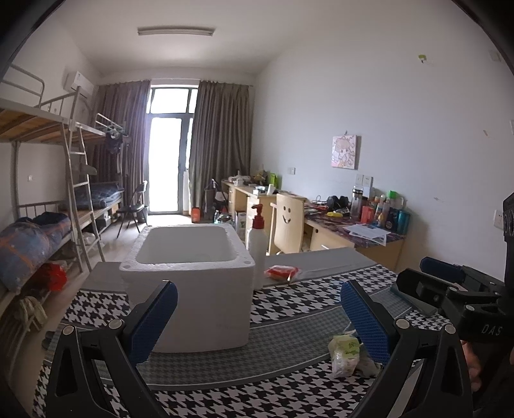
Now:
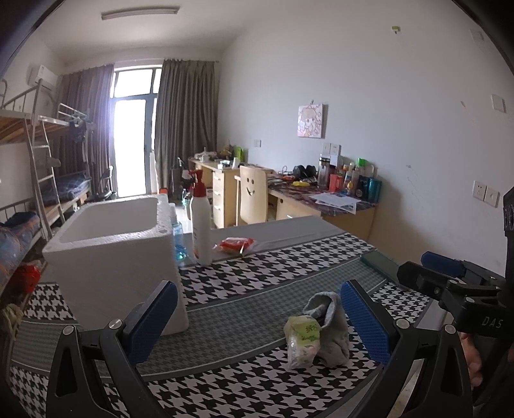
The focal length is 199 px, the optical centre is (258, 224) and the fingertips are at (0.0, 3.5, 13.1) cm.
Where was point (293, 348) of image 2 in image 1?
[339, 360]
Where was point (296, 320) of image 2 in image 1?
[341, 338]
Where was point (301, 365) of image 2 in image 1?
[344, 374]
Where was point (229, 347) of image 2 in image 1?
[283, 360]
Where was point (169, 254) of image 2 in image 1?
[250, 283]
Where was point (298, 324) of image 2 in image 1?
[342, 341]
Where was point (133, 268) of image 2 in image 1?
[215, 292]
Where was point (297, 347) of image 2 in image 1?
[342, 359]
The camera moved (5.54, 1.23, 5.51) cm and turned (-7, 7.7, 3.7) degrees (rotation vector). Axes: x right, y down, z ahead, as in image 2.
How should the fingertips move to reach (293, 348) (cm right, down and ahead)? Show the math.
Same point in image 1: (339, 360)
Lens distortion: too large to triangulate
Depth: about 20.9 cm
Right of the camera: about 4.3 cm
Down from the camera: about 15.5 cm
Offset = (right, down, depth) - fingertips = (4.3, 15.5, 20.9) - (0.0, 3.5, 13.1) = (4.3, 12.0, 7.8) cm
Is that point where the fingertips would close? no
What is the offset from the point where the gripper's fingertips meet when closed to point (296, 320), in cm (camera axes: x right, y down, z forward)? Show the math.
Same point in image 1: (341, 338)
Lens distortion: too large to triangulate
Depth: about 24.4 cm
Right of the camera: about 5.2 cm
Down from the camera: about 13.1 cm
Offset = (right, down, depth) - fingertips = (5.2, 13.1, 24.4) - (0.0, 3.5, 13.1) = (5.2, 9.6, 11.3) cm
Is that point where the fingertips would close? no
